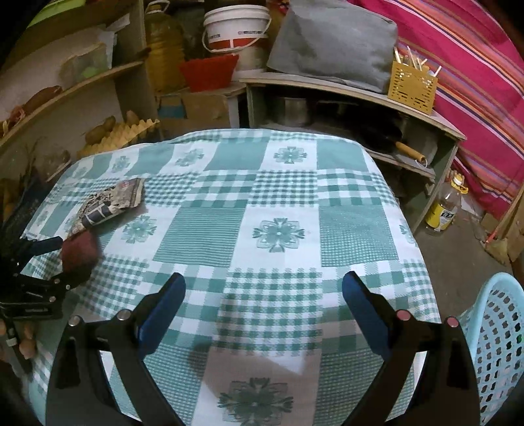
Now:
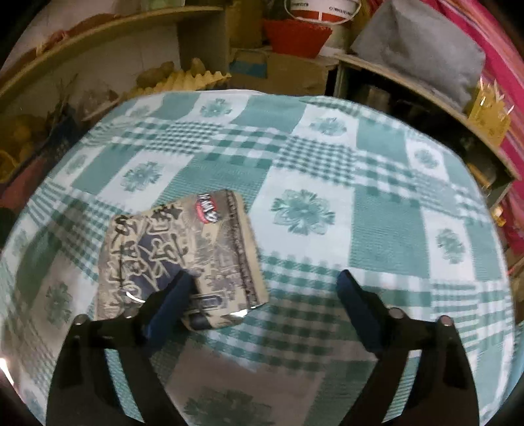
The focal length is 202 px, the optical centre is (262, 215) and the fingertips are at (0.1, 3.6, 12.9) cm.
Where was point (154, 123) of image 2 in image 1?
[85, 182]
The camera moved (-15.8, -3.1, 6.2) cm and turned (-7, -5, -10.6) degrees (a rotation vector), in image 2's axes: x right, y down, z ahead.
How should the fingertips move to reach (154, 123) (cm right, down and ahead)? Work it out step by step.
In image 1: (85, 182)
Lens distortion: too large to triangulate
Estimated depth ≈ 24.4 cm
Right of the camera ≈ -16.0 cm
Down from the camera ≈ -13.6 cm
Offset = (right, down, depth) - fingertips = (-16.0, -13.6, 24.4) - (0.1, 3.6, 12.9) = (-16.1, -17.2, 11.5) cm
Would the fingertips close on that exact spot? no
